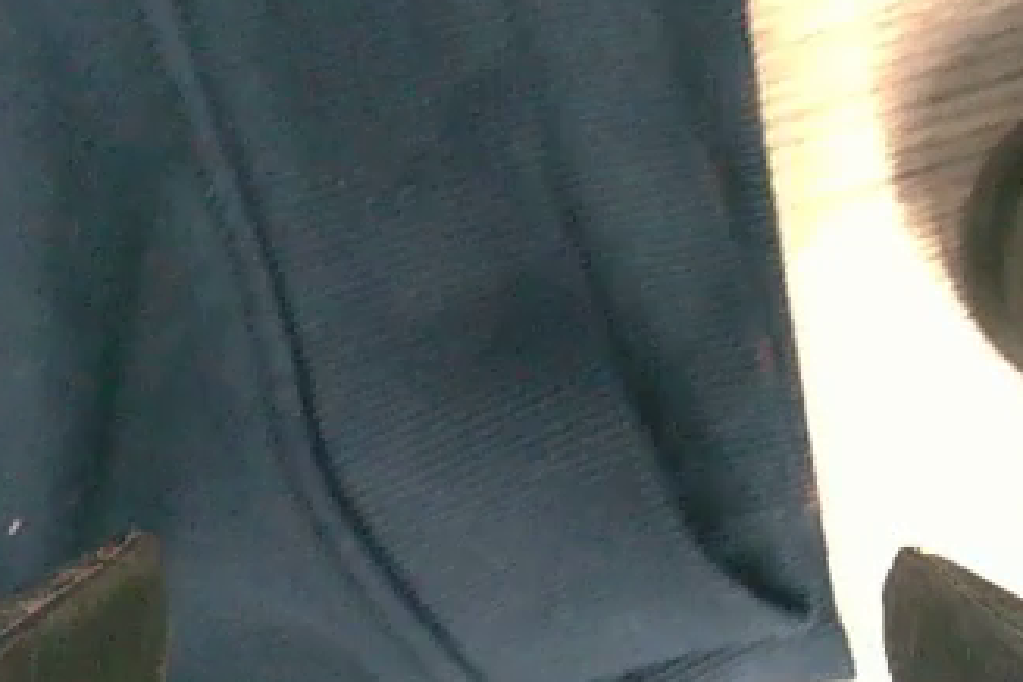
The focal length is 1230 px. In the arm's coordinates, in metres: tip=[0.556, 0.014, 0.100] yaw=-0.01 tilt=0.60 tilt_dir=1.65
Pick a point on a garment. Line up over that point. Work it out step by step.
Garment: pixel (176, 107)
Where the gripper would land: (545, 447)
Gap right in the picture ≈ -0.060 m
Gap up in the picture ≈ 0.051 m
Picture right, in the arm's axes = (cos(yaw), sin(yaw)) = (cos(-0.01), sin(-0.01)) = (1.000, -0.010)
Picture up, in the arm's axes = (-sin(yaw), cos(yaw)) = (0.010, 1.000)
Move = gap right * picture right + gap up * picture up = -0.060 * (1.000, -0.010) + 0.051 * (0.010, 1.000) = (-0.059, 0.052) m
Goal = tip + move = (0.556, 0.014) + (-0.059, 0.052) = (0.497, 0.066) m
Distance to move = sqrt((-0.059)^2 + 0.052^2) = 0.079 m
Lined up to begin with (within 0.02 m)? 0.079 >= 0.02, so no
